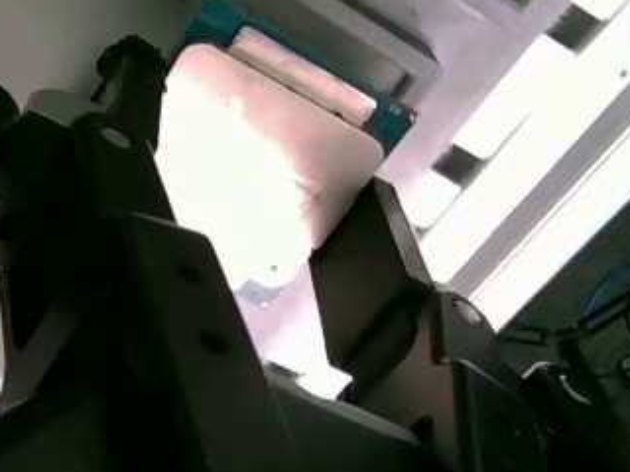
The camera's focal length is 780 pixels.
- What depth does the camera see the point at (x=369, y=402) at?
(A) 7.5 cm (B) 21.0 cm (C) 12.6 cm
- (C)
- Using depth, how far is the point at (x=473, y=288) from the point at (x=441, y=390)?
(A) 11.4 cm (B) 70.6 cm (C) 38.4 cm (D) 20.9 cm
- (A)
- What's the distance from my viewpoint to the point at (x=516, y=229)?
(A) 13.2 cm (B) 20.7 cm
- (B)
- Can you tell me which is farther away, the point at (x=274, y=325) or the point at (x=132, y=52)?
(A) the point at (x=274, y=325) (B) the point at (x=132, y=52)
- (A)
